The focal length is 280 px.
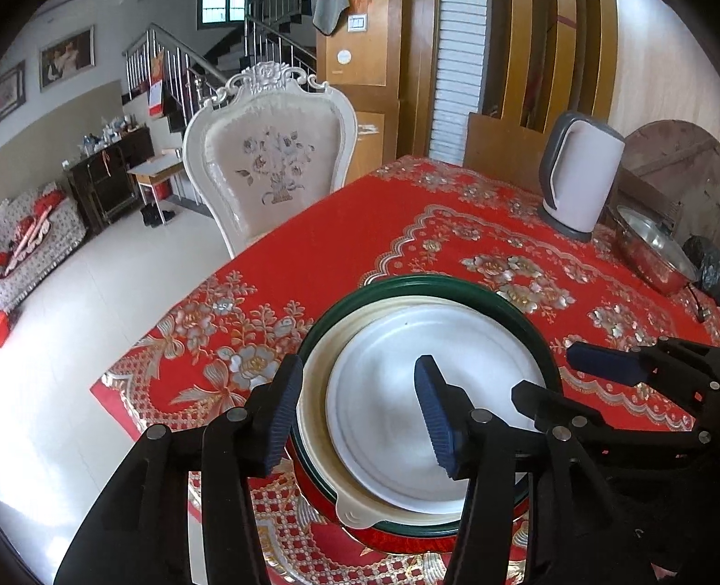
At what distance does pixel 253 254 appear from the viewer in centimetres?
36.6

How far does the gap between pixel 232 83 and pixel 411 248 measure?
61.1cm

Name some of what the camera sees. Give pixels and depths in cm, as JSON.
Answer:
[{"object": "white plate", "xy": [388, 407], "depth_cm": 15.9}, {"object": "green bowl", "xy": [453, 288], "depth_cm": 19.9}, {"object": "cream dish", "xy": [315, 435], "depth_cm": 12.9}, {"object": "red-clothed worktop", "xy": [453, 215], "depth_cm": 46.0}]

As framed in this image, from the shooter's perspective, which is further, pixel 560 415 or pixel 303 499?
pixel 303 499

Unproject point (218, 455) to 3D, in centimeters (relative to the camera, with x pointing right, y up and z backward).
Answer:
(-3.7, -4.3, -5.9)

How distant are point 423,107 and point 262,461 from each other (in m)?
1.191

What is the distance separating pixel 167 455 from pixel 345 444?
0.090 meters

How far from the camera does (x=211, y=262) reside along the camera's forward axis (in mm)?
1536

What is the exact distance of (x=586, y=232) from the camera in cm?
43.5

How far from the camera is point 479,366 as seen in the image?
0.562ft

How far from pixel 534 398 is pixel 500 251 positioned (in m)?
0.325

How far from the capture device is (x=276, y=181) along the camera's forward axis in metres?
0.713

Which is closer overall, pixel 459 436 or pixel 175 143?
pixel 459 436

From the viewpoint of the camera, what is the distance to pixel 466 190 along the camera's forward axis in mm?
554

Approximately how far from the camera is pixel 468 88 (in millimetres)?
813

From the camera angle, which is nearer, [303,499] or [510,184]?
[303,499]

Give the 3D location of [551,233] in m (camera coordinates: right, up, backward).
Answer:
(0.368, 0.114, -0.447)

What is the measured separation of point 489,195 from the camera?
1.787ft
